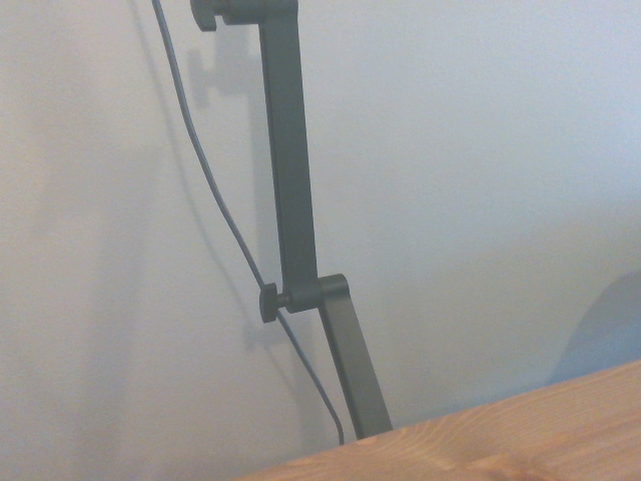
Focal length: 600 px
Prompt: How far away from the viewer does the pale wall seen at (501, 150) sit, in inches? Reply in plain English.
Response: Judging by eye, the pale wall seen at (501, 150) is 27.3 inches from the camera.

Prompt: How far from the camera would you say the point at (311, 239) is, in inches? Reply in plain English.
Response: The camera sees the point at (311, 239) at a depth of 18.8 inches.

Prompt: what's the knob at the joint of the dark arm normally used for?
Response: it's normally turned to tighten or loosen the joint so the arm can be adjusted.

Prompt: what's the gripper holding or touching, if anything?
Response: nothing that can be seen

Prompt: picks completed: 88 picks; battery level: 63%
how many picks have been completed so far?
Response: 88 picks

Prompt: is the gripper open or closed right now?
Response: can't tell, because the gripper isn't visible in this photo.

Prompt: Work out how far the point at (143, 209) is from the camera's viewpoint. Report lengths in inches. Reply in plain English.
Response: From where the picture was taken, the point at (143, 209) is about 22.3 inches away.

